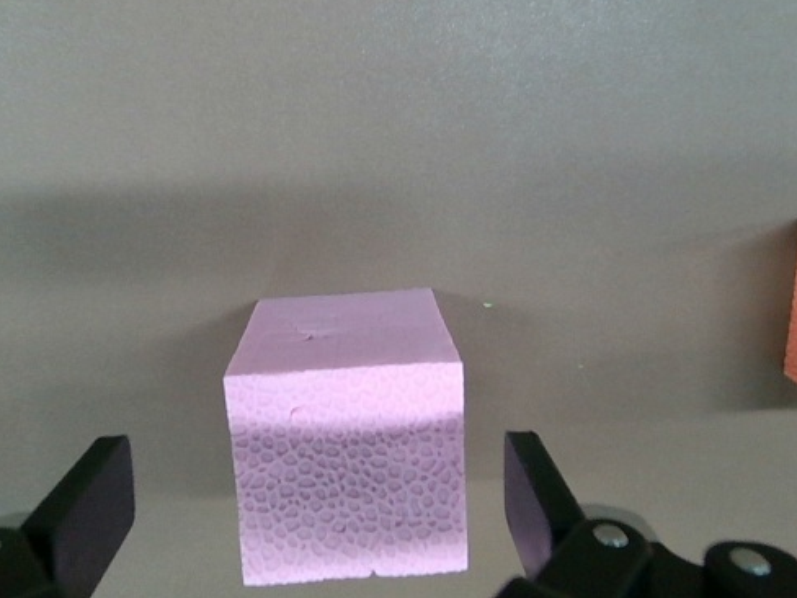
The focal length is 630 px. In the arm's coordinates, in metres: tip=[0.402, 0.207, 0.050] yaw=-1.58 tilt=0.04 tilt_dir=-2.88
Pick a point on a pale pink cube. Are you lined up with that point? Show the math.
Pale pink cube: at (348, 433)
Where the gripper would land: (318, 445)
Offset right in the picture ≈ 0.008 m
Offset up in the picture ≈ 0.006 m
Picture right, in the arm's axes = (cos(yaw), sin(yaw)) = (cos(-1.58), sin(-1.58)) = (-0.009, -1.000)
Picture up, in the arm's axes = (-sin(yaw), cos(yaw)) = (1.000, -0.009)
Move = offset right * picture right + offset up * picture up = 0.008 * (-0.009, -1.000) + 0.006 * (1.000, -0.009) = (0.006, -0.008) m
New position = tip + move = (0.402, 0.207) + (0.006, -0.008) = (0.408, 0.199) m
Length of the move = sqrt(0.006^2 + (-0.008)^2) = 0.010 m
Lined up (within 0.02 m)? 0.010 < 0.02, so yes
